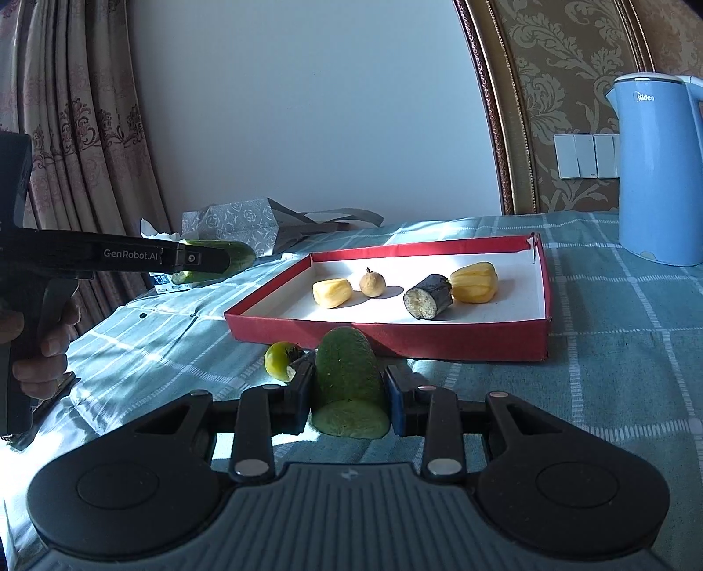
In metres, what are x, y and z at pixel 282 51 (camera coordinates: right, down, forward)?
(-0.184, -0.675, 0.730)

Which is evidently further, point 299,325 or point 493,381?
point 299,325

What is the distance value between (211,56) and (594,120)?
3.642ft

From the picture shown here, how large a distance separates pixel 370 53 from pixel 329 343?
782mm

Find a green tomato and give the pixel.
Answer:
(281, 359)

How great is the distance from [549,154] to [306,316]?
21.89 inches

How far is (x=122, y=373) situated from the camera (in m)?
0.34

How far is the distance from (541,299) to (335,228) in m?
0.54

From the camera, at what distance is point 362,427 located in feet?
0.37

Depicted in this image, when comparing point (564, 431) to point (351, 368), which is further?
point (351, 368)

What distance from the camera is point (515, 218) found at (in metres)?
0.54

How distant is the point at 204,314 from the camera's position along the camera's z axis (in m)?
0.46

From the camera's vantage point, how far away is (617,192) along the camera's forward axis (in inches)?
18.72

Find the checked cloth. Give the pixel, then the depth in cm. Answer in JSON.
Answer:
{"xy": [615, 351], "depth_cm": 18.1}

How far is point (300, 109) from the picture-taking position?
794mm

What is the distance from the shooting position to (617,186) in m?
0.47

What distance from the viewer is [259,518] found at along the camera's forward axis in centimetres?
4.3

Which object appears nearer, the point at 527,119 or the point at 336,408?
the point at 336,408

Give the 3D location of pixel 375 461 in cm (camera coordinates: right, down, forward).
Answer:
(1.6, 9.8, 17.2)
